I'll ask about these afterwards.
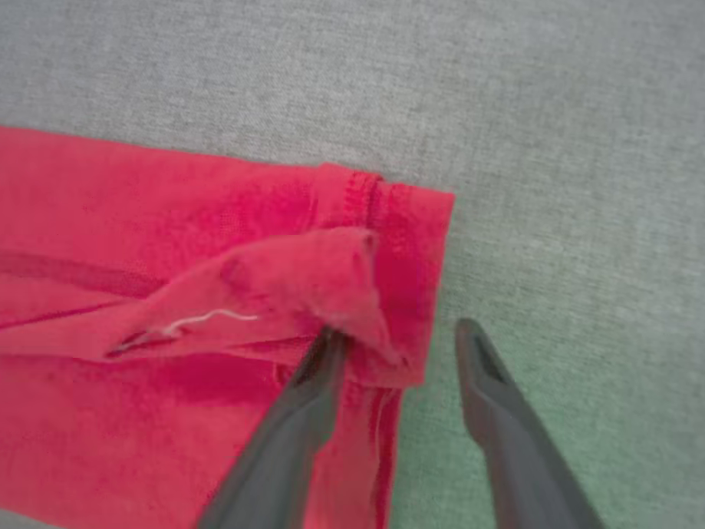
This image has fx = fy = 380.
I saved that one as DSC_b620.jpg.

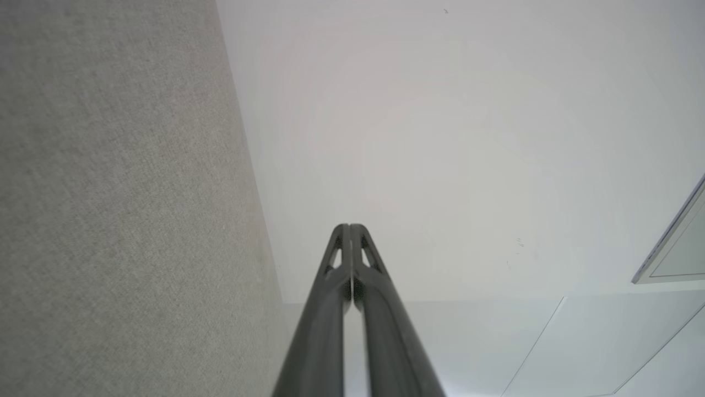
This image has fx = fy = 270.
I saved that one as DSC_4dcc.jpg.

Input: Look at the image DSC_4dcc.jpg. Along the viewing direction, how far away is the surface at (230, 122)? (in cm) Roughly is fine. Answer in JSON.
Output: {"result_cm": 33}
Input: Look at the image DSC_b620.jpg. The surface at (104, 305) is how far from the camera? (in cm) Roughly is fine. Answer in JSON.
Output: {"result_cm": 13}
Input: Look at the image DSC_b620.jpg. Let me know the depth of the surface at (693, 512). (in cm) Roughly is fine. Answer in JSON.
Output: {"result_cm": 10}
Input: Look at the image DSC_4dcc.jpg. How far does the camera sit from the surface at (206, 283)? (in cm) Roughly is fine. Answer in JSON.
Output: {"result_cm": 26}
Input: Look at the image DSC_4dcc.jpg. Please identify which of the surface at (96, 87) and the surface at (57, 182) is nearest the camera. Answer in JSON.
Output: {"result": "surface at (57, 182)"}
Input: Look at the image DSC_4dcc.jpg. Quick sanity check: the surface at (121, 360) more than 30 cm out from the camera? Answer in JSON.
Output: {"result": false}
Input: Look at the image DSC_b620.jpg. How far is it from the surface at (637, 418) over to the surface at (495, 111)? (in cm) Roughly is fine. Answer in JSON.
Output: {"result_cm": 11}
